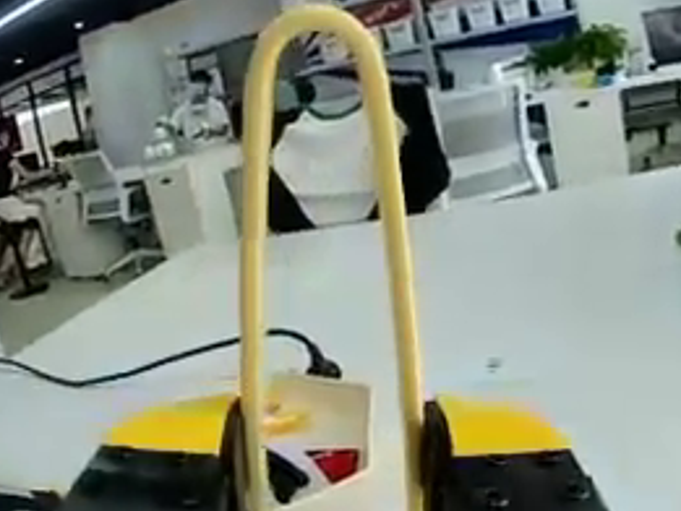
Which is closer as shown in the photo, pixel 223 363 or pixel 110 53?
pixel 223 363

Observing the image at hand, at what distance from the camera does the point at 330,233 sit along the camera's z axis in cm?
110.5

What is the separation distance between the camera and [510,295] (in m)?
0.628

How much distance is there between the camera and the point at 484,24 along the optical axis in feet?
14.412

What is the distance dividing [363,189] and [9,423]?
0.846 metres

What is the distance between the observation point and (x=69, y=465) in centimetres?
46.2

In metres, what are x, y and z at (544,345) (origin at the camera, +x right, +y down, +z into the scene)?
(0.195, 0.093, 0.504)

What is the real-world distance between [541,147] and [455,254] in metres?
2.096

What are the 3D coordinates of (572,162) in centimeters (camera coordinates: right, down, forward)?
(115.5, -42.6, 253.1)

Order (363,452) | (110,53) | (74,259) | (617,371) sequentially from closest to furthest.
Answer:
(363,452) → (617,371) → (74,259) → (110,53)

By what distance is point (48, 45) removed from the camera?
205.20 inches

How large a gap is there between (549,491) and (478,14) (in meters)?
4.951

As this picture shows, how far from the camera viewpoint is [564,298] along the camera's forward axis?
58.1 centimetres

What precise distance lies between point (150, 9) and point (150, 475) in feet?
19.465

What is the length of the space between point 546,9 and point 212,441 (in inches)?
194.12

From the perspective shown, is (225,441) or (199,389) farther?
(199,389)

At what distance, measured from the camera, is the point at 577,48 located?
273.9cm

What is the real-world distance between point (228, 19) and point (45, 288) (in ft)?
10.252

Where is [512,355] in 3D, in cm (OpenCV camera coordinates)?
(16.3, 10.0, 50.4)

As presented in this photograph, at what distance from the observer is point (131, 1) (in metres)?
4.942

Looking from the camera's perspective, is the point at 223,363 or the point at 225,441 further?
the point at 223,363

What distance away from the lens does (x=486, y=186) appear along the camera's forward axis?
7.688 ft

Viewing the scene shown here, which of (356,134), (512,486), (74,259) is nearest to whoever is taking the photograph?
(512,486)
